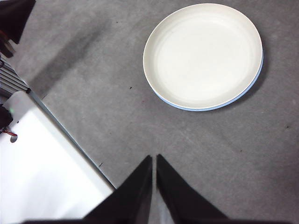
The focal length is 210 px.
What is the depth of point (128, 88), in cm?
42.3
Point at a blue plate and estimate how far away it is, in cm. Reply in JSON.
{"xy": [212, 106], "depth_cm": 33.7}
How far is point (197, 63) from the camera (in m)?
0.388
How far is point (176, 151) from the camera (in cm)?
35.1
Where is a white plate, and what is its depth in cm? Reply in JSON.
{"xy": [203, 56], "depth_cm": 39.0}
